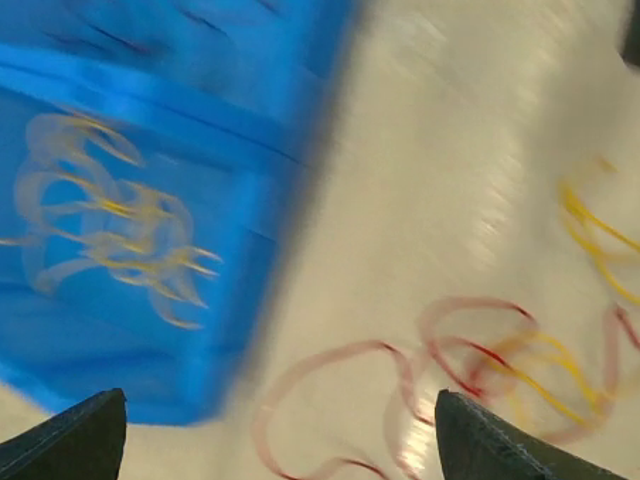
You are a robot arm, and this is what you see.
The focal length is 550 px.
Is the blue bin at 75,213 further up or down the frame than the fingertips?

up

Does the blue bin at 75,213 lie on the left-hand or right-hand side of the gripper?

left

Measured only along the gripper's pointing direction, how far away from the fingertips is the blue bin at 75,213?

around 0.241 meters

